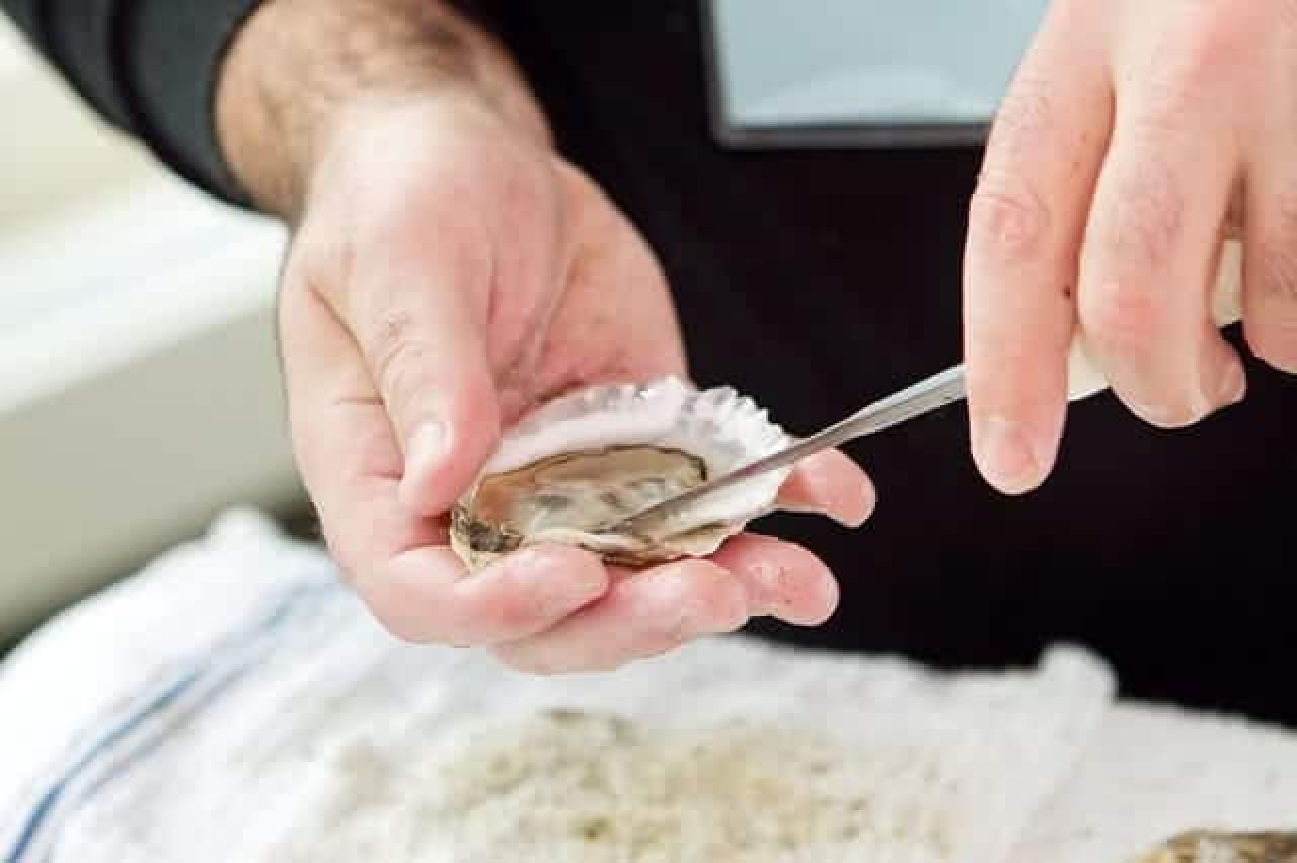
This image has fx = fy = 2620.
open gripper how much for the white knife handle at column 1221, row 312? Report lengths in inches.

That'd be about 1.0 inches.

The oyster at column 621, row 475 length? Report lengths in inches.

I'd put the oyster at column 621, row 475 at 3.2 inches.

Which one is farther, camera-wise: the oyster at column 621, row 475 or the white knife handle at column 1221, row 312?

The farther one is the oyster.

